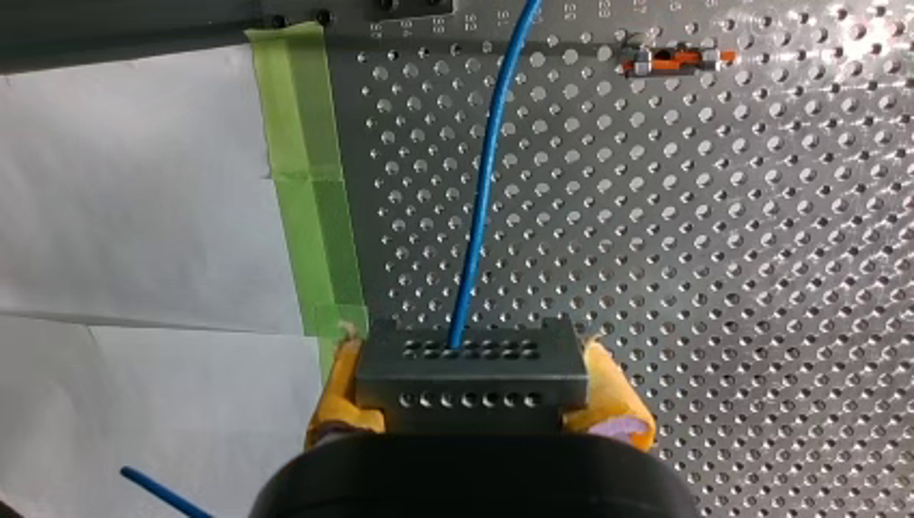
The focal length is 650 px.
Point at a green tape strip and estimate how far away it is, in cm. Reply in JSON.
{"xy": [289, 50], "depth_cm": 41.9}
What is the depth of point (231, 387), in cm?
52.3
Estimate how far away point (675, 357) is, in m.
0.451
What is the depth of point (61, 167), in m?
0.478
